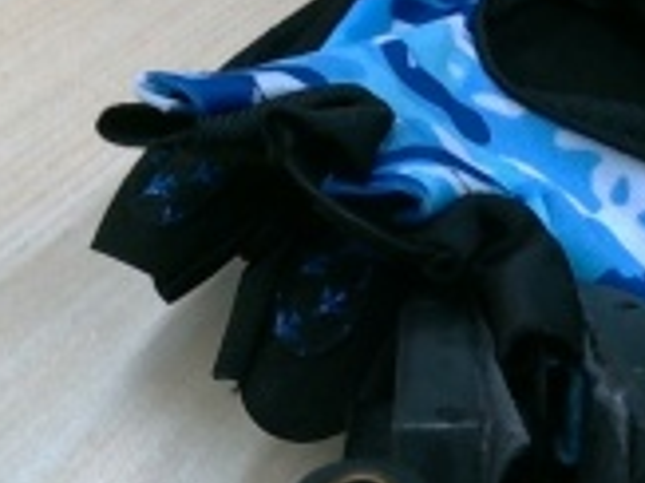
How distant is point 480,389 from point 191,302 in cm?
7.7

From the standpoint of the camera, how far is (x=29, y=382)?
135mm

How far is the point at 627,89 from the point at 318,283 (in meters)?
0.05

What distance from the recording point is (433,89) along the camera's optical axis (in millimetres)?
98

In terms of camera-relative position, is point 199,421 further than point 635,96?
Yes

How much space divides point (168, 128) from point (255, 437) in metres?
0.06

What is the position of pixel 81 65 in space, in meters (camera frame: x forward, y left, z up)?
(0.173, 0.044, 0.033)

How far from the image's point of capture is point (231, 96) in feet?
0.30

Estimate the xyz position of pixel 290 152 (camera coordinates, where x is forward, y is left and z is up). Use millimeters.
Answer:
(87, 3, 9)

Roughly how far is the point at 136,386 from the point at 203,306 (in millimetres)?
17

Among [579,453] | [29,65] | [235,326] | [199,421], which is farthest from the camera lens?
[29,65]

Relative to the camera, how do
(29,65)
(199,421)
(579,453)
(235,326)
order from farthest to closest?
(29,65) → (199,421) → (235,326) → (579,453)

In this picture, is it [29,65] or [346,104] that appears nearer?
[346,104]

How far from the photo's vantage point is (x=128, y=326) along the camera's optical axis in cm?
14.1

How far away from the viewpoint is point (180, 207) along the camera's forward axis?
99 mm

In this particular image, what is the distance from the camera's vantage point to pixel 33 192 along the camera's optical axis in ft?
0.51

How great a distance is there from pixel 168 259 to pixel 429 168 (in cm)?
3.2

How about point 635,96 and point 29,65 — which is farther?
point 29,65

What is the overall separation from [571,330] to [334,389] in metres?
0.03

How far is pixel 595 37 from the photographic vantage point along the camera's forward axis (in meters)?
0.11

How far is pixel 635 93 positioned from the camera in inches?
4.20

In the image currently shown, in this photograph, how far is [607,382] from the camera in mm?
73

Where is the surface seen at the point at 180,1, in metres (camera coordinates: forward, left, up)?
(0.185, 0.028, 0.049)
